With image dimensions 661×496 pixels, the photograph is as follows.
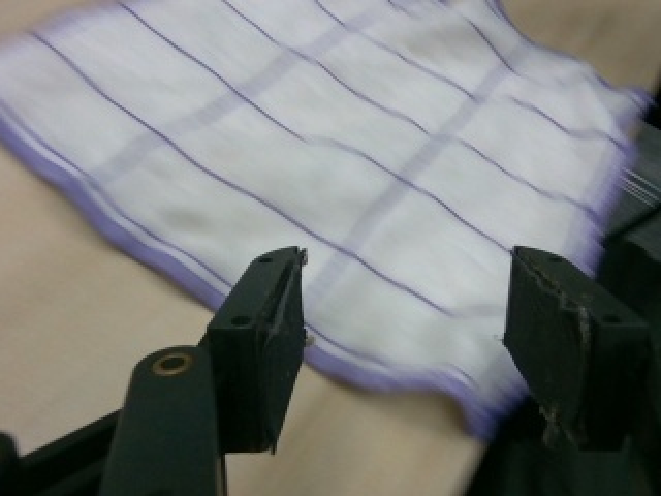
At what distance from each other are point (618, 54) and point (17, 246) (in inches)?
14.69

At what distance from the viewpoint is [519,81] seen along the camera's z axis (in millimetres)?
265

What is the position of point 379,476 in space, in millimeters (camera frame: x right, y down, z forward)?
(15, 72, 139)

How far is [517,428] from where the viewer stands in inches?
10.03

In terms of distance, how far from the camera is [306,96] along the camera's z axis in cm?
22.6

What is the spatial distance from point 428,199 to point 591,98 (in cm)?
15.6

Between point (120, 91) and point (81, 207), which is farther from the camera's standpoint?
point (120, 91)

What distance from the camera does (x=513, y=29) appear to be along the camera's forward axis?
0.972 ft

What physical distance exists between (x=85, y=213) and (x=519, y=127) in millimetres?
214

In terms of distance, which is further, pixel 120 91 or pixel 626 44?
pixel 626 44

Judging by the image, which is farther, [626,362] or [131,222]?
[131,222]

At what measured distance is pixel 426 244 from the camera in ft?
0.62

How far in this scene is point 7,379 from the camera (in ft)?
0.46

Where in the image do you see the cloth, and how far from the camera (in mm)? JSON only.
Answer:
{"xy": [348, 176], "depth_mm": 202}

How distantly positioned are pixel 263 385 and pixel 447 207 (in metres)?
0.15

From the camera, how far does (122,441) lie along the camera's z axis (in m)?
0.05

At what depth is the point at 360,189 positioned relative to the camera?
0.20 meters

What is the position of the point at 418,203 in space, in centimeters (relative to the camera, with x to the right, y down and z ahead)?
(4.0, -2.0, 20.1)
